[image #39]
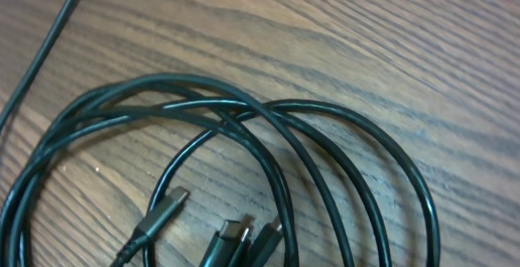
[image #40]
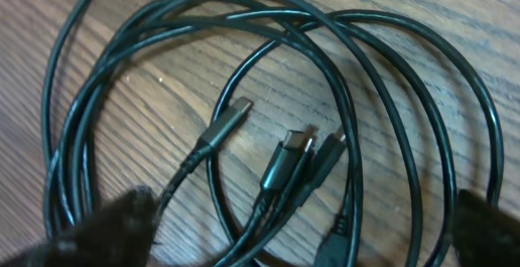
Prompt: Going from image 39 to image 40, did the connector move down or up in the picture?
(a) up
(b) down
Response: (a) up

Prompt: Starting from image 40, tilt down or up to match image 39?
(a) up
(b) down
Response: (a) up

